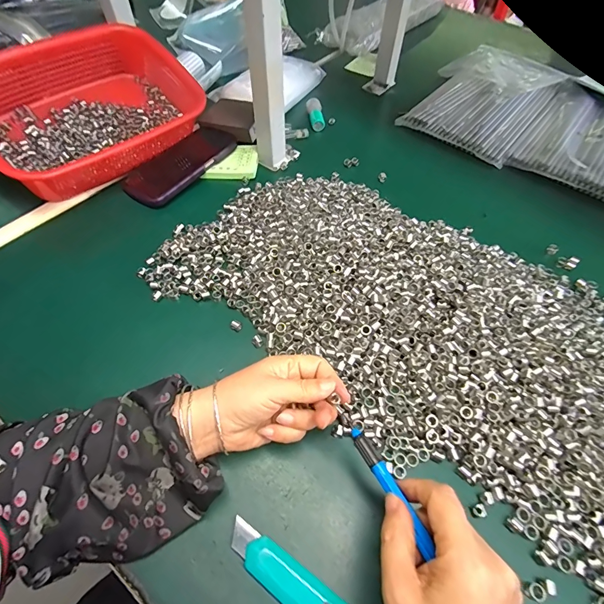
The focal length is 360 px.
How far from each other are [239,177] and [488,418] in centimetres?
43.2

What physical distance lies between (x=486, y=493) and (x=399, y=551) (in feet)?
0.407

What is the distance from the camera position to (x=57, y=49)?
0.519 meters

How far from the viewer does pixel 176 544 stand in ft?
0.903

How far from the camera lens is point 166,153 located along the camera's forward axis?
1.799ft

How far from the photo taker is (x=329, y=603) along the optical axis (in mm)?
247

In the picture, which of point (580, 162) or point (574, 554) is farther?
point (580, 162)

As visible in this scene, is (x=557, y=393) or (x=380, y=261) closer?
(x=557, y=393)

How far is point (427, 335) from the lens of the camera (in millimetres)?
361

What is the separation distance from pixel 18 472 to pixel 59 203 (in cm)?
37.7

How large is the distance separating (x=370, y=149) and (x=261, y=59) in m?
0.228

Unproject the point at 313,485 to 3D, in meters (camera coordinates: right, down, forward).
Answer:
(0.009, 0.151, 0.298)

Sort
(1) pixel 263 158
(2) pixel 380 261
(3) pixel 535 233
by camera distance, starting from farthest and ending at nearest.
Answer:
1. (1) pixel 263 158
2. (3) pixel 535 233
3. (2) pixel 380 261

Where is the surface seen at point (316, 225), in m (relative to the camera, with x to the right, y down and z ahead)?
(0.017, -0.093, 0.441)

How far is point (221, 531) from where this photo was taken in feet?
0.913

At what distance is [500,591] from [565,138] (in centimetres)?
64.6

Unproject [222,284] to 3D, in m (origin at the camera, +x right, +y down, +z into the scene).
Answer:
(-0.089, -0.020, 0.410)

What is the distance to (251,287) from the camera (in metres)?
0.406

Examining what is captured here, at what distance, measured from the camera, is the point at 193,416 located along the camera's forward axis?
0.269m

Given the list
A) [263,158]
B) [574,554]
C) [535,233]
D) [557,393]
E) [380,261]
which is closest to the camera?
[574,554]

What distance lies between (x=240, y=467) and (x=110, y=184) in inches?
17.15

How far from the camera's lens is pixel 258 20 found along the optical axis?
0.396 metres

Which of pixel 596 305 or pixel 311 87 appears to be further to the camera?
pixel 311 87
